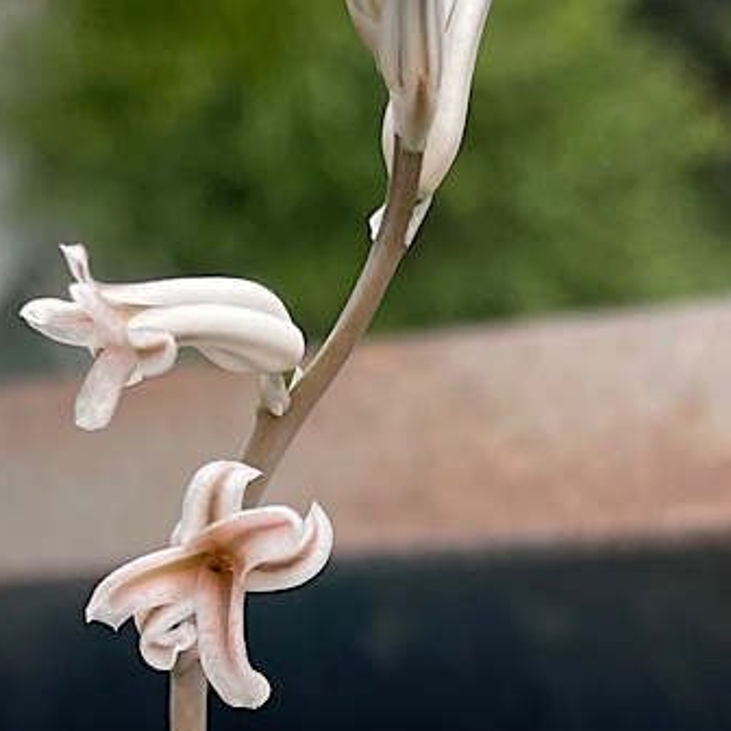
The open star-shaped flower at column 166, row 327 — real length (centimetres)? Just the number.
1.5
